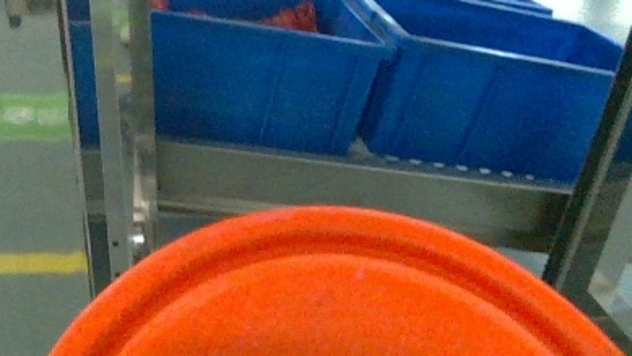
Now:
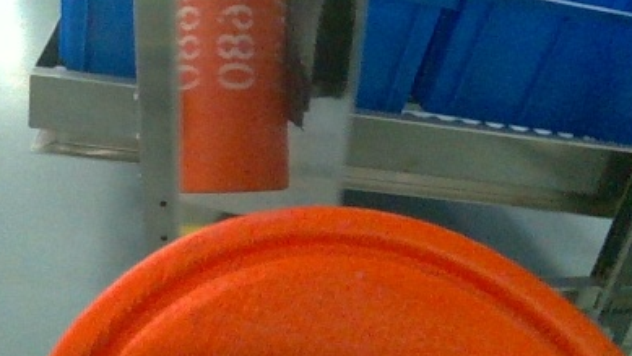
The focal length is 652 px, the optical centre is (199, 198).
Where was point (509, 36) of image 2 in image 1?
[447, 84]
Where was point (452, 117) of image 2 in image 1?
[396, 157]
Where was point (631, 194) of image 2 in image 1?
[564, 231]
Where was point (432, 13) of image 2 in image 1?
[372, 64]
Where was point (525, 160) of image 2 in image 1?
[463, 199]
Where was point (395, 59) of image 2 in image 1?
[340, 105]
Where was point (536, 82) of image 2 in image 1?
[475, 125]
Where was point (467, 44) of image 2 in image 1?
[407, 91]
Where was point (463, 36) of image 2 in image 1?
[404, 84]
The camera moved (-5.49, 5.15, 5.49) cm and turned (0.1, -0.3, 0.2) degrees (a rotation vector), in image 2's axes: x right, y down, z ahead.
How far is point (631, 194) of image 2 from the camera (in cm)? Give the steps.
In image 1: (564, 231)
Lens distortion: too large to triangulate
Estimated depth ~ 83.8 cm
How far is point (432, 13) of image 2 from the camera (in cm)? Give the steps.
In image 1: (372, 64)
Lens distortion: small
With the camera's turn undone = (372, 64) rotated by (-0.1, 0.3, -0.2) degrees = (375, 64)
Disparity in x = 375 - 432 = -57 px
Pixels from centre = 375 - 199 = 176 px
Depth = (focal length * move right - pixels from centre * move ahead) / disparity = (652 * (-5.49) - 176 * 5.49) / (-57) = (-3579.48 - 966.24) / (-57) = -4545.72 / (-57) = 79.7 cm
